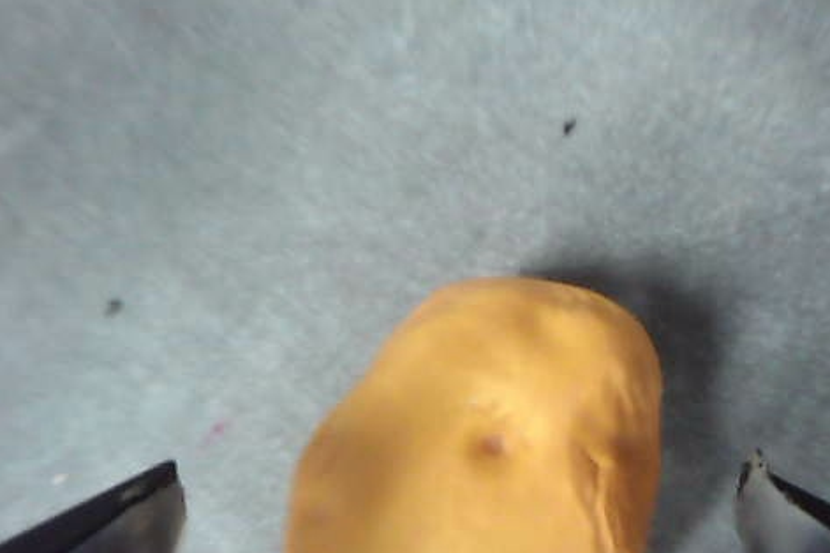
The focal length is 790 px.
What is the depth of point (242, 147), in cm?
20.1
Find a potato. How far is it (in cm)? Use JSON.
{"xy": [476, 501], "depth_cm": 12.4}
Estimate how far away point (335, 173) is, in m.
0.195
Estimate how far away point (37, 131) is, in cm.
21.4
